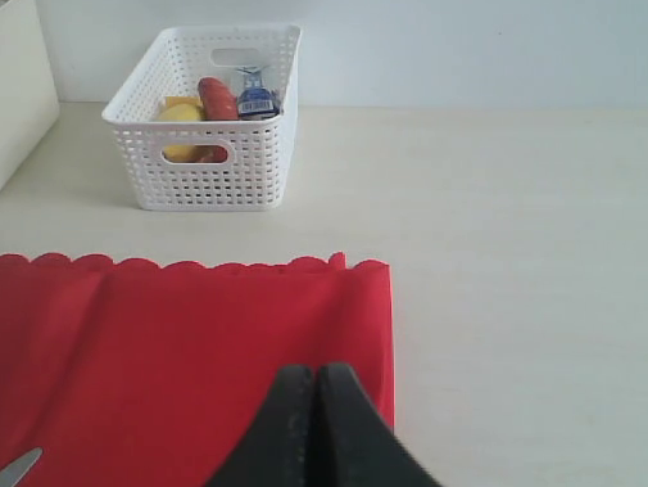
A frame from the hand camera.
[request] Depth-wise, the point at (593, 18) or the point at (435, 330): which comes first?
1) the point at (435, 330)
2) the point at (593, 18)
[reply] 1
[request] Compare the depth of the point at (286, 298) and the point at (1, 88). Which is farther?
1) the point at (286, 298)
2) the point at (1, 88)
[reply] 2
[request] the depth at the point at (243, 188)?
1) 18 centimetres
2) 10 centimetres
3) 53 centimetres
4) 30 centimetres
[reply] 3
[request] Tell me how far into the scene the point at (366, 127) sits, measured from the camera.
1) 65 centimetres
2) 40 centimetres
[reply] 1
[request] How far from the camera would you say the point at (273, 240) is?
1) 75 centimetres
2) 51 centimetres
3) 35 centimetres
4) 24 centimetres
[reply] 2
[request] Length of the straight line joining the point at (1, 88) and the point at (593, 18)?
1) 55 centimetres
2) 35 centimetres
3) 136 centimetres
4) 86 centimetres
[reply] 1
